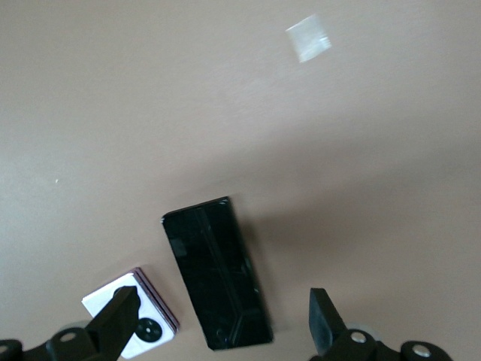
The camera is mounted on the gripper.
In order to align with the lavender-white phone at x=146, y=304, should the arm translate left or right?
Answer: left
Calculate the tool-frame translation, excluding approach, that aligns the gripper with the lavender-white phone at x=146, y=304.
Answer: left 3.5 inches; down 3.0 inches
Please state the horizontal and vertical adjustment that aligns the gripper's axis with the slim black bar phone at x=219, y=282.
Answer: left 0.5 inches; down 1.8 inches
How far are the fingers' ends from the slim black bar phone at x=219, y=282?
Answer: about 5.1 inches
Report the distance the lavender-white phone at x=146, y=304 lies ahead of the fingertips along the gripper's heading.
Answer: about 5.1 inches
